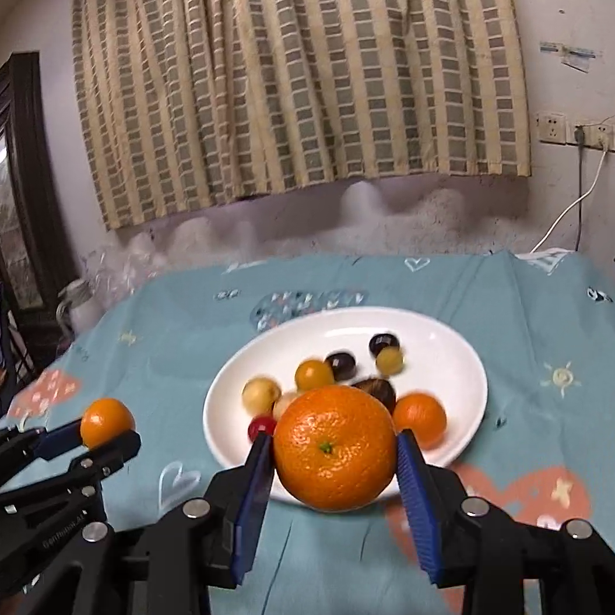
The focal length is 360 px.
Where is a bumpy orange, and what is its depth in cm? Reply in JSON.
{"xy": [334, 438], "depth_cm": 10.9}
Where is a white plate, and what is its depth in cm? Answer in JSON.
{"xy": [444, 366], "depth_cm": 34.0}
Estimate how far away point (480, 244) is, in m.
0.999
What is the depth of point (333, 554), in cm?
21.5
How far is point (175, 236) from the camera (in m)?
1.194
